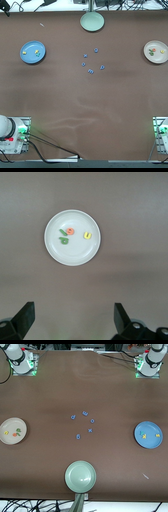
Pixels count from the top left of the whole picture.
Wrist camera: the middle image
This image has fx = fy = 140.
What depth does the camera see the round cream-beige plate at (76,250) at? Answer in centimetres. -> 51.5 centimetres
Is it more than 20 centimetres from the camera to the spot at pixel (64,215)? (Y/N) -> Y
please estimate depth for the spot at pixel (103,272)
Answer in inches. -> 21.4 inches
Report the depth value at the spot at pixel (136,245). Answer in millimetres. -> 525 millimetres
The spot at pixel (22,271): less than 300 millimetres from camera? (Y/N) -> N
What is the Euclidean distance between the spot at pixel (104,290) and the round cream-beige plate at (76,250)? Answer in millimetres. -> 203 millimetres
